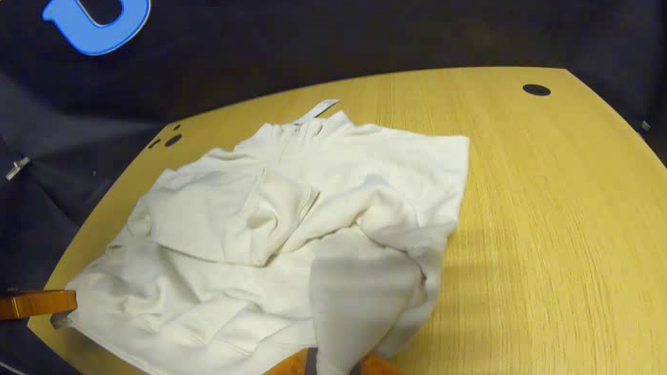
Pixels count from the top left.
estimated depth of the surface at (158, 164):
25.9 inches
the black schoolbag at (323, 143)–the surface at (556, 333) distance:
Not in view
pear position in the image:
Not visible
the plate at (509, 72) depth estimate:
Plate not visible
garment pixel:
(251, 251)
